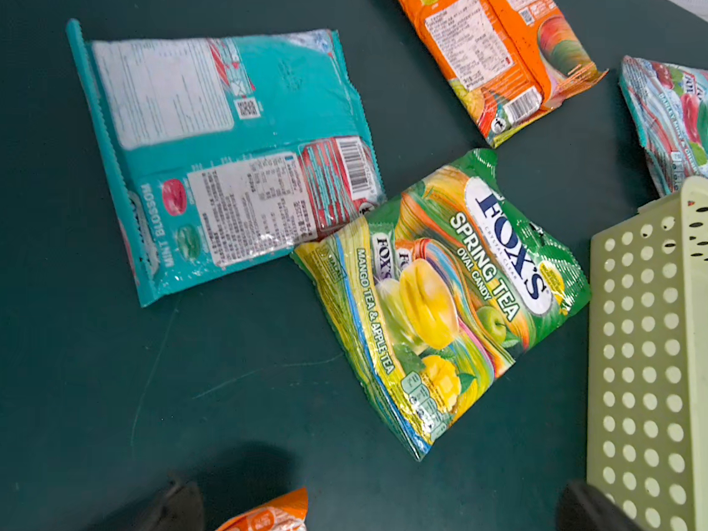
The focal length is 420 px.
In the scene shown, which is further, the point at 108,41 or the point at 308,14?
the point at 308,14

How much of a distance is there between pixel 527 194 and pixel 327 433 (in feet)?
0.702

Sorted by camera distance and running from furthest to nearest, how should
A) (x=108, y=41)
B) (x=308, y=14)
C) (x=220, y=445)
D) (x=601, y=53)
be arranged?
(x=601, y=53) > (x=308, y=14) > (x=108, y=41) > (x=220, y=445)

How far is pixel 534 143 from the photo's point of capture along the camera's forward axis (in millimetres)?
321

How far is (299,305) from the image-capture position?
0.813 feet

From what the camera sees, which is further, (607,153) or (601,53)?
(601,53)

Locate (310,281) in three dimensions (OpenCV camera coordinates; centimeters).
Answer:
(-2.5, 0.9, 25.2)

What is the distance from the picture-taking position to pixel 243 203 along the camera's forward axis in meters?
0.229

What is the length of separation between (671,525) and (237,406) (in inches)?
9.27

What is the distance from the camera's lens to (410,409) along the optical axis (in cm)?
23.2

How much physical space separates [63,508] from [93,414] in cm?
3.9

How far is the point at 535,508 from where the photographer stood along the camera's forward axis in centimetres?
25.9

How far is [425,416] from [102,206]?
204mm

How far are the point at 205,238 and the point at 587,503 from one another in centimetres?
19.6

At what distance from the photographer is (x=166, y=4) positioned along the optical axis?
264 mm

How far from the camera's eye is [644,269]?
258 millimetres

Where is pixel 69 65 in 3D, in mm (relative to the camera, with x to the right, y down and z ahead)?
(-155, -103, 241)

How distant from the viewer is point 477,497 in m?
0.251

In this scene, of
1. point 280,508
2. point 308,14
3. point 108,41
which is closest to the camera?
point 280,508

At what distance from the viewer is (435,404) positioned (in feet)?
0.773

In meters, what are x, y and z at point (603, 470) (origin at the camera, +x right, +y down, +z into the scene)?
(0.160, 0.122, 0.256)

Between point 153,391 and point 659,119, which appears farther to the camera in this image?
point 659,119

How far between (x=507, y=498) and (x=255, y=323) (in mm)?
186
